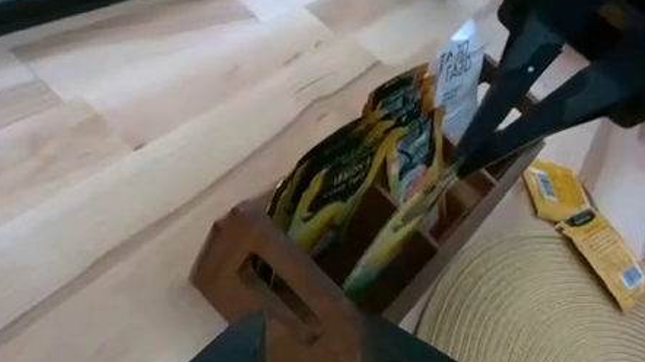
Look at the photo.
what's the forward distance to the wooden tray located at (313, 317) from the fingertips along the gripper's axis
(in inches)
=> 3 in
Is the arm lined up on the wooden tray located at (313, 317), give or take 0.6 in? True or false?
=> False
